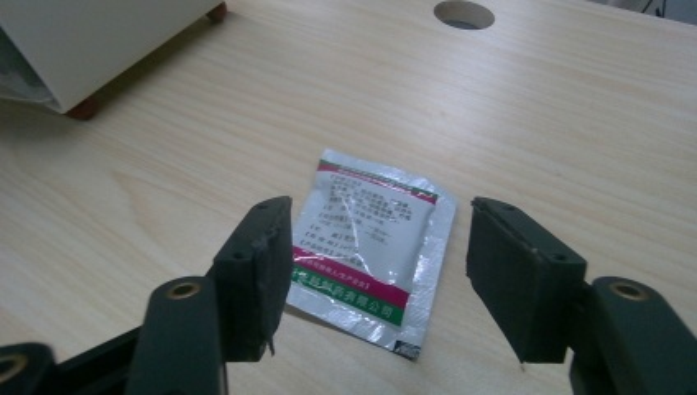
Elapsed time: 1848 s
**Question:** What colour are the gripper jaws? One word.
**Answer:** Black

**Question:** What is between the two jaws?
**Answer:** A small printed foil packet

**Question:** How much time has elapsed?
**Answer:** The elapsed time is 1848 s.

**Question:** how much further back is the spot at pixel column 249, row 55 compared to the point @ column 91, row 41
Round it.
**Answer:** 0.07 meters.

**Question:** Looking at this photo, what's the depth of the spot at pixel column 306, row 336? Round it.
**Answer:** 0.14 meters.

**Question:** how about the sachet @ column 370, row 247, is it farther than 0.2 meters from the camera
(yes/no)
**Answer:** No.

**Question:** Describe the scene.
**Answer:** A small silver packet with printed text and coloured stripes lies on a light wood-grain tabletop. Black gripper jaws reach in from the lower left and right, on either side of it. Part of a pale box-like object on small feet is at the upper left, and a round hole in the table is near the top.

